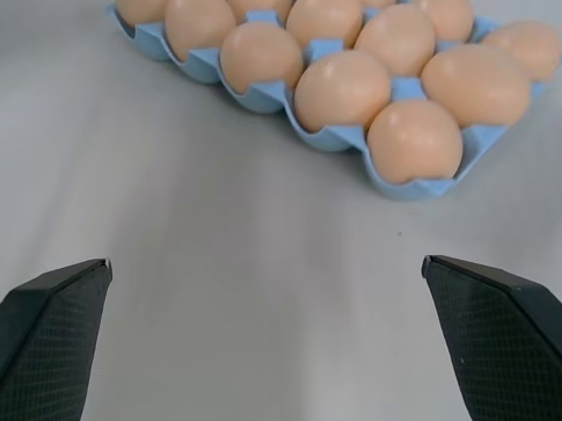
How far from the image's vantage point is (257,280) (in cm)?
19.1

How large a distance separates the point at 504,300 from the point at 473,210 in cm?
15.8

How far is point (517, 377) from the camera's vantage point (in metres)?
0.070

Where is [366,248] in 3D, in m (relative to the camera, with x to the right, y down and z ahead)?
(0.038, 0.017, 0.205)

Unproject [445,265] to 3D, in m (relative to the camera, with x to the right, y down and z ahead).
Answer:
(0.033, 0.011, 0.094)

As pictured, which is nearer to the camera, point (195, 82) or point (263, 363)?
point (263, 363)

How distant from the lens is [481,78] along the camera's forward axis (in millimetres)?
220

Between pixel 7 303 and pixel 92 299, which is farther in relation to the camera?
pixel 92 299

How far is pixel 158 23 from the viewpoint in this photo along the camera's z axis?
27.3 cm

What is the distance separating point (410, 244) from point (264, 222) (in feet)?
0.217

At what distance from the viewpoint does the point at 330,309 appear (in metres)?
0.183

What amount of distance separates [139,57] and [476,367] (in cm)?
28.8

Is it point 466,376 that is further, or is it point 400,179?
point 400,179

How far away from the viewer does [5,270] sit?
193 mm

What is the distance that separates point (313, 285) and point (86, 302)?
0.118 metres

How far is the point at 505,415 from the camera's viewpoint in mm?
73

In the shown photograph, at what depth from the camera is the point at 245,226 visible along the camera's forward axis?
0.210 metres

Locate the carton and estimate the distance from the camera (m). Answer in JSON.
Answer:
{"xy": [404, 189], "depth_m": 0.203}
